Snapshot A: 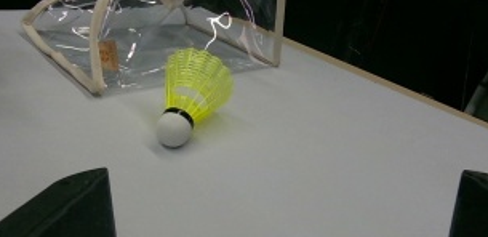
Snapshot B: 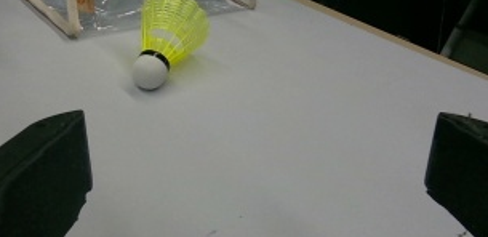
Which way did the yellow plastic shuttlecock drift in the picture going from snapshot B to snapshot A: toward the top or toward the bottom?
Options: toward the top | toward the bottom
toward the bottom
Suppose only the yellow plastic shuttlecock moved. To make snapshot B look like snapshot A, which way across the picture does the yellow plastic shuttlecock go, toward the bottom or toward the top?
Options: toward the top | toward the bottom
toward the bottom
